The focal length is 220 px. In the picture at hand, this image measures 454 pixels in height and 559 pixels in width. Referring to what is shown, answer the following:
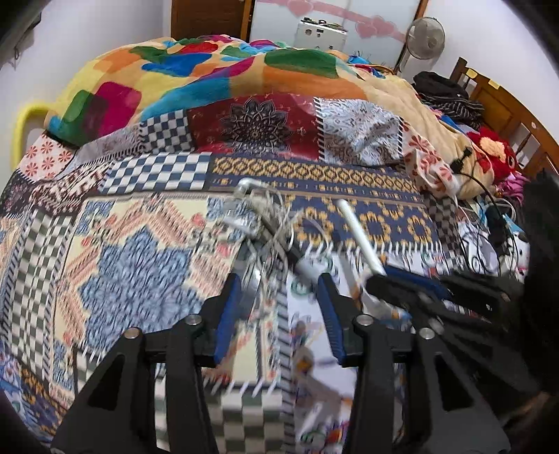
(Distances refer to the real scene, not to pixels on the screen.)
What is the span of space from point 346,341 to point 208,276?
125 millimetres

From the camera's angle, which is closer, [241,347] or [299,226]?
[241,347]

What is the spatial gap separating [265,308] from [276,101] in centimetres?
29.4

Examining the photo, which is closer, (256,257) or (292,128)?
(256,257)

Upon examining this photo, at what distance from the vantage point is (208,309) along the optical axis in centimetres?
8.7

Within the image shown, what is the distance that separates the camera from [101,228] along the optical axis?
0.558 ft

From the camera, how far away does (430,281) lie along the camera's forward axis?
0.117 m

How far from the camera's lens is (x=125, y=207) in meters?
0.187

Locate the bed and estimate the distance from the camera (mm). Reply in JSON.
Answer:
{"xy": [140, 266], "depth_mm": 157}

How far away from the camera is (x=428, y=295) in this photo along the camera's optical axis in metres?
0.103

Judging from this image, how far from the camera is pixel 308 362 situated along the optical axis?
0.137m

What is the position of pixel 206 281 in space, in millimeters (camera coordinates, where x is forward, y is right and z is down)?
(161, -59, 45)

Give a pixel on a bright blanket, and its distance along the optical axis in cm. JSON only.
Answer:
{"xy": [210, 76], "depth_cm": 27.4}

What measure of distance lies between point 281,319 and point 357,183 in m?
0.184

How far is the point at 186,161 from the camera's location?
0.753 feet

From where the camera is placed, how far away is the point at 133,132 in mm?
295

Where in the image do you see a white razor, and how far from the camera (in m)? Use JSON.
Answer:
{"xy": [356, 230], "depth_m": 0.166}

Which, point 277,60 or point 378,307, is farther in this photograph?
point 277,60

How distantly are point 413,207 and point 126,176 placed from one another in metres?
0.372

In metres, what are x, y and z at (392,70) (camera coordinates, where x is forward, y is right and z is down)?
(1.379, 1.035, -1.428)
